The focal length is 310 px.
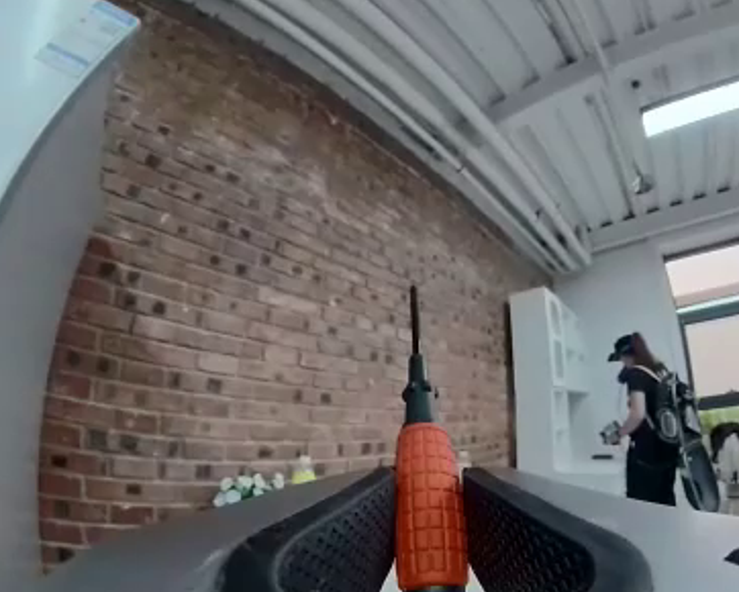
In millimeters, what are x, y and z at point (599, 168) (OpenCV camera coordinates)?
(1733, -1038, 1914)

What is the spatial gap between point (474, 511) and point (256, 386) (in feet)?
2.962

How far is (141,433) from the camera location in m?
0.659

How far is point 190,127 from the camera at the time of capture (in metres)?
0.918

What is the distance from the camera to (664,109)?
100.8 cm

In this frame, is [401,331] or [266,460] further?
[401,331]

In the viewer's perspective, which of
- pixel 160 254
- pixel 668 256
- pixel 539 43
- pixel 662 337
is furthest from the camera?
pixel 668 256

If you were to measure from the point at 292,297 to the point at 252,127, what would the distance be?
651mm

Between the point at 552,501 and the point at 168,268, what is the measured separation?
0.968 meters

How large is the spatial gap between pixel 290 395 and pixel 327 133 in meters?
1.088

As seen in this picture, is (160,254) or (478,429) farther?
(478,429)

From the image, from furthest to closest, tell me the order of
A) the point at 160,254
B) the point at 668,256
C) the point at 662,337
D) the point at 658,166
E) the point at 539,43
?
the point at 668,256
the point at 662,337
the point at 658,166
the point at 539,43
the point at 160,254

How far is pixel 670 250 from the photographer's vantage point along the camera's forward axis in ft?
7.034

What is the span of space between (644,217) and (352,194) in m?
2.797

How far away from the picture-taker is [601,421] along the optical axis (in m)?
2.096

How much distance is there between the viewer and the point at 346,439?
101.2cm

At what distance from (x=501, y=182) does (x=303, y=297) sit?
1.453m

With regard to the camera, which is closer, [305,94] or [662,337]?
[305,94]

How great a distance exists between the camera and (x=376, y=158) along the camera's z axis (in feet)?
4.851

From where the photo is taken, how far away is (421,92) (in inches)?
57.93

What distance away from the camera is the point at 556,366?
1635 millimetres

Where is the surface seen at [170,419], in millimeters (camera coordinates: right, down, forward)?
(-522, 306, 713)

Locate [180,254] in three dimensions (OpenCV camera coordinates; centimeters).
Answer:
(-53.8, -12.2, 83.5)
